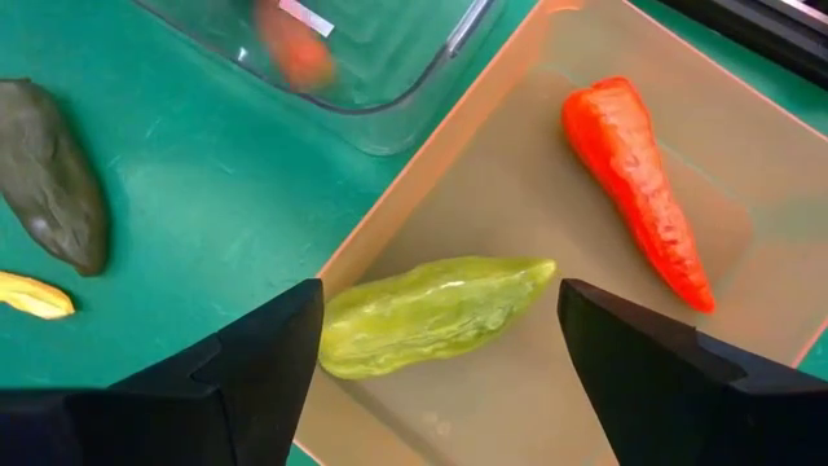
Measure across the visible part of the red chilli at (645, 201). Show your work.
Physical size ≈ 13.8 cm
Edge pixels: (588, 88), (700, 310)
Size in pixels = √((700 - 588)² + (310 - 88)²) = 249 px
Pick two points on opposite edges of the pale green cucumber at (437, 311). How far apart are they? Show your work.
Physical size ≈ 4.9 cm
Edge pixels: (425, 265), (449, 357)
Size in pixels = √((449 - 425)² + (357 - 265)²) = 95 px
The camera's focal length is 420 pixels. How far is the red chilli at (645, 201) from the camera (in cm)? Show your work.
Distance = focal length · physical size / size in pixels = 420 · 13.8 / 249 = 23.3 cm
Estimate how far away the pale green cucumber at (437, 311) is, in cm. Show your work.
Distance = focal length · physical size / size in pixels = 420 · 4.9 / 95 = 21.7 cm
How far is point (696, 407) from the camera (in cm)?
6.4
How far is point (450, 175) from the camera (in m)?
0.258
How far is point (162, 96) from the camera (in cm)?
28.0
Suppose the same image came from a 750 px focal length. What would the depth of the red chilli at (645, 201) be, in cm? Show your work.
Distance = focal length · physical size / size in pixels = 750 · 13.8 / 249 = 41.6 cm
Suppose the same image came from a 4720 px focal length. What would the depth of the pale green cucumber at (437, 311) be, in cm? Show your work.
Distance = focal length · physical size / size in pixels = 4720 · 4.9 / 95 = 243.5 cm
